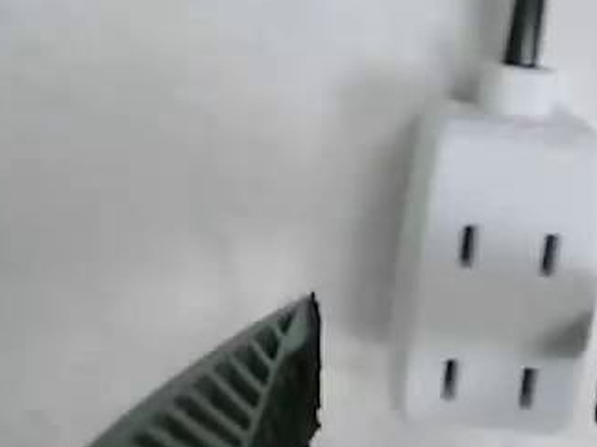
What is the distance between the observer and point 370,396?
0.172m

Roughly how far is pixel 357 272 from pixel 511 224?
3.9 cm

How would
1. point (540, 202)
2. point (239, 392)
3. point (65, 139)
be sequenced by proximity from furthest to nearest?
point (65, 139) → point (540, 202) → point (239, 392)

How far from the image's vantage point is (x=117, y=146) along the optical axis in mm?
155

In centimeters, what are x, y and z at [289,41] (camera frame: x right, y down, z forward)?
(-0.2, -3.2, 14.6)

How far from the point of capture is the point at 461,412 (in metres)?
0.142

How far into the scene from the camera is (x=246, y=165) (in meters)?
0.155

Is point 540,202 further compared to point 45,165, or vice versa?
point 45,165

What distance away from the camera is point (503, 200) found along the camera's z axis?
0.131 m

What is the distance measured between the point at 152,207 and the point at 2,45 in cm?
3.9

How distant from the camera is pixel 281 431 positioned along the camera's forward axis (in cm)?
10.8

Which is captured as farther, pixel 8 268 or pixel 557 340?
pixel 8 268

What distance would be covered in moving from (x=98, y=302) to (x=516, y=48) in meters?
0.092

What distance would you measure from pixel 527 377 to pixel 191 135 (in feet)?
0.238

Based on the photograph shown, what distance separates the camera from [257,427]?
0.335 ft

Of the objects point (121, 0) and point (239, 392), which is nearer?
point (239, 392)

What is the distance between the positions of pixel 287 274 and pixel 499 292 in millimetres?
44

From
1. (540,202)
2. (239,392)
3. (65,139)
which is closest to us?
(239,392)

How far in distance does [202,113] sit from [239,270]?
0.032 metres

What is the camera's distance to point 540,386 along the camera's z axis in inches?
5.52

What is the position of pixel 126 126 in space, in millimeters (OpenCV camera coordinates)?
(-31, -18, 154)

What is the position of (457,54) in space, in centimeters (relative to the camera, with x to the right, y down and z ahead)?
(2.8, -3.0, 14.5)

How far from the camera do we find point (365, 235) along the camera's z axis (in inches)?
6.27
